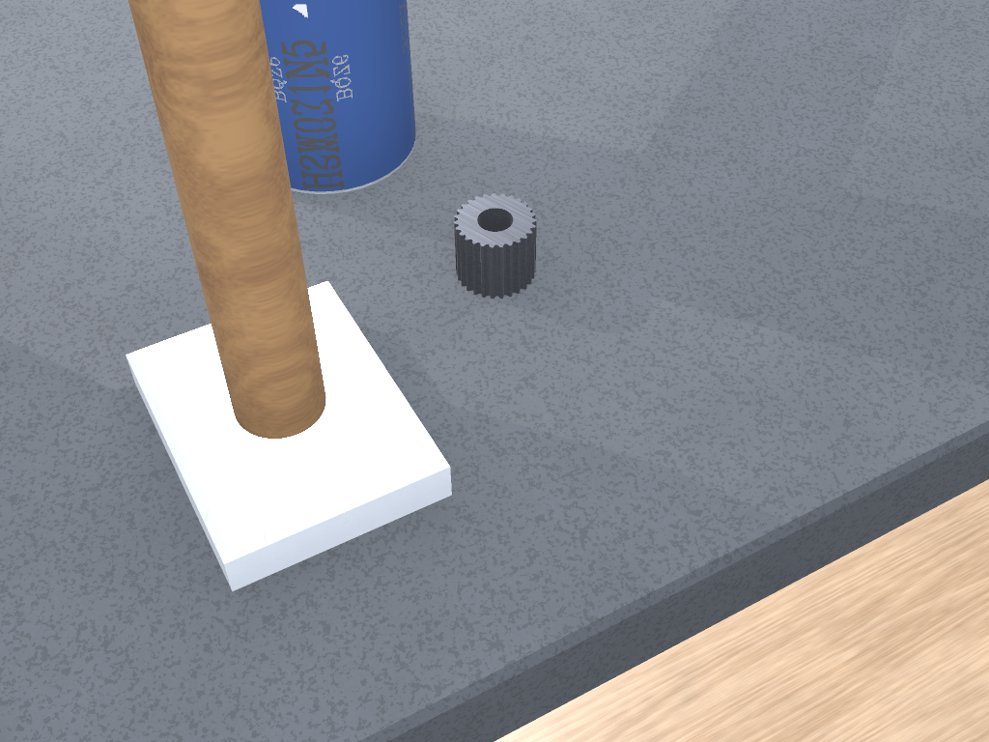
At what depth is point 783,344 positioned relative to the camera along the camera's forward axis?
33.0cm

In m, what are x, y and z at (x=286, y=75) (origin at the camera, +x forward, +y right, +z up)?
(0.337, -0.057, 0.081)

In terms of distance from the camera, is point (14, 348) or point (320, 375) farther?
point (14, 348)

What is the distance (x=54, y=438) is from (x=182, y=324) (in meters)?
0.047

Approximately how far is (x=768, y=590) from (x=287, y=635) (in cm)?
11.9

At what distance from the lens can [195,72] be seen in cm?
21.5

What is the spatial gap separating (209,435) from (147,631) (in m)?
0.047

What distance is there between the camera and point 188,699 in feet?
0.860

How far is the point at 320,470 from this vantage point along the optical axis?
0.284 metres

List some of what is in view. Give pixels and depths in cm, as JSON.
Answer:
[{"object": "gear", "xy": [495, 245], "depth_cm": 32.9}]

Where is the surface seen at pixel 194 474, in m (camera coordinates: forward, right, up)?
(0.283, -0.069, -0.024)

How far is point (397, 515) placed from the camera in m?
0.289

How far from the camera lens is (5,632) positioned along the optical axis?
0.273 metres

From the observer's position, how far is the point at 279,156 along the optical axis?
23.9 centimetres

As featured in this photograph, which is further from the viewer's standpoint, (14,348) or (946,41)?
(946,41)

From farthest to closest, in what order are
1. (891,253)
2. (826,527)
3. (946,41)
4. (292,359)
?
1. (946,41)
2. (891,253)
3. (826,527)
4. (292,359)

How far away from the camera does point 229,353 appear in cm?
27.1

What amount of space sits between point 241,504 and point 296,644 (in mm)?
34
